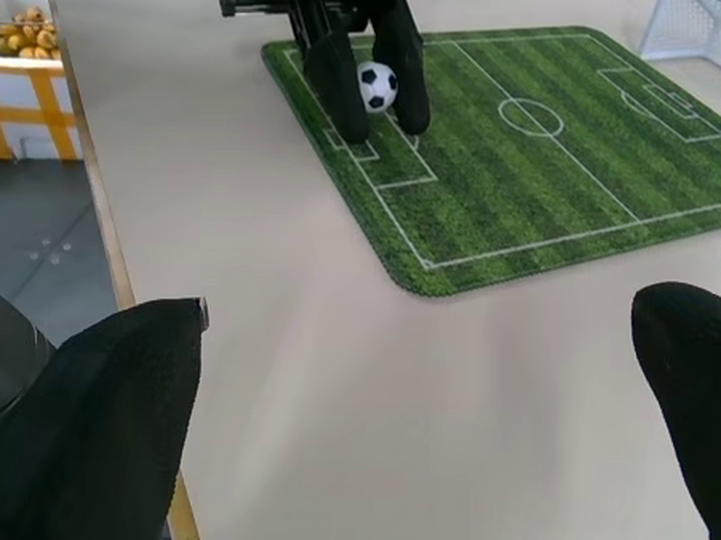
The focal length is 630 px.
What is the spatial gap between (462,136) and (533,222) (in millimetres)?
65

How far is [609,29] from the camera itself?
1.397 ft

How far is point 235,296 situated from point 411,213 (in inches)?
3.14

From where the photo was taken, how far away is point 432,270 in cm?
22.8

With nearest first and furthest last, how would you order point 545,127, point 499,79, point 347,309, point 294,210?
point 347,309 < point 294,210 < point 545,127 < point 499,79

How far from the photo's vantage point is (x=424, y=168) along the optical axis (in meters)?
0.275

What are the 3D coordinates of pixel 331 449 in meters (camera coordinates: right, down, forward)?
(-0.008, 0.049, 0.175)

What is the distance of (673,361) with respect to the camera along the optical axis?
3.42 inches

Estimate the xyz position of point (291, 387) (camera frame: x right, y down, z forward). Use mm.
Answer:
(-20, 34, 188)

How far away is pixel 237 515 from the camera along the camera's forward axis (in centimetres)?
15.9

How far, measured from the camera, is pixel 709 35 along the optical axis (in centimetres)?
39.7

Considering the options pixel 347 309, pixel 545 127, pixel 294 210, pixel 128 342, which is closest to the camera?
pixel 128 342

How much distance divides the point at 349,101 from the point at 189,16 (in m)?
0.158

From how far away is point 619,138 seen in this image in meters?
0.315

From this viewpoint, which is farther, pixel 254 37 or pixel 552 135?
pixel 254 37

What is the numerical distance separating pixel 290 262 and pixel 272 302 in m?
0.020

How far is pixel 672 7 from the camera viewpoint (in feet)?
1.233

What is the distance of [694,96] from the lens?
363mm

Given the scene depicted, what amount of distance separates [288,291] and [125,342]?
139 millimetres

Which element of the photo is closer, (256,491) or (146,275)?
(256,491)

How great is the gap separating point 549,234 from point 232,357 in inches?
5.30

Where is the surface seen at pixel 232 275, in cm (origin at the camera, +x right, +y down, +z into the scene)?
(-4.3, 0.2, 22.0)
